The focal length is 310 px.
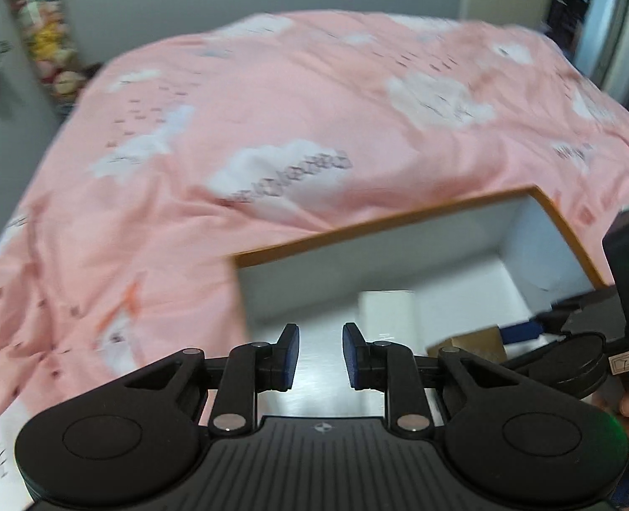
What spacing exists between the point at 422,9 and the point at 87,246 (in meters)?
2.058

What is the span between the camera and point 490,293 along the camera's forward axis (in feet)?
1.025

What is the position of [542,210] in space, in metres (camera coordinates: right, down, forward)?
(0.229, -0.045, 0.252)

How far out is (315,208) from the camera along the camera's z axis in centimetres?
38.3

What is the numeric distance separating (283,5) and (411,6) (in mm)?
762

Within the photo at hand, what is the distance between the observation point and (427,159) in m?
0.357

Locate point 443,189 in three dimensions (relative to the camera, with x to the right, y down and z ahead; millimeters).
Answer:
(162, -84, 364)

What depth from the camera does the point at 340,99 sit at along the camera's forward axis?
1.282 feet

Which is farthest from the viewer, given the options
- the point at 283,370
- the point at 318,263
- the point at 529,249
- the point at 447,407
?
the point at 529,249

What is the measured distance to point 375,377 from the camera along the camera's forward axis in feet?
0.322

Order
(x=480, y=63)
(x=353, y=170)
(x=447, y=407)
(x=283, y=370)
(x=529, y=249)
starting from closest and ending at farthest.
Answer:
1. (x=447, y=407)
2. (x=283, y=370)
3. (x=529, y=249)
4. (x=353, y=170)
5. (x=480, y=63)

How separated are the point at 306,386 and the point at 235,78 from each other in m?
0.446

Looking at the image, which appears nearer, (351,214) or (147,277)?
(147,277)

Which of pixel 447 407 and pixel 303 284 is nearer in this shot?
pixel 447 407

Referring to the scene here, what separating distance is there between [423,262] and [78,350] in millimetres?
402

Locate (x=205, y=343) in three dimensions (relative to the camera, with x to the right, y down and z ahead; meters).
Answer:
(-0.101, 0.081, 0.269)

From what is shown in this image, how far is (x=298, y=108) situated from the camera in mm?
386

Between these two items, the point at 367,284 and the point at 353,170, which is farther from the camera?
the point at 353,170

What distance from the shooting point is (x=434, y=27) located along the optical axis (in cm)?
71.4

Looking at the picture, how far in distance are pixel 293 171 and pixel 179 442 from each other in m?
0.344

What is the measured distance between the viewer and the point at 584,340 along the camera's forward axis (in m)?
0.123

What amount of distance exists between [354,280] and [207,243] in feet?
0.579

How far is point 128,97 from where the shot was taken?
585 mm
